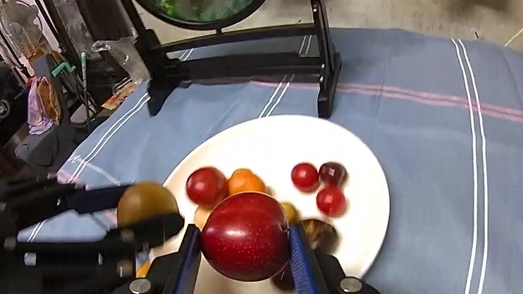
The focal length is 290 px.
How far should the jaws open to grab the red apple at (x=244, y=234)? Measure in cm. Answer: 3.4
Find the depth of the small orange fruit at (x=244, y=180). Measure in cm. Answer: 29.2
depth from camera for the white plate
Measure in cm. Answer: 36.1
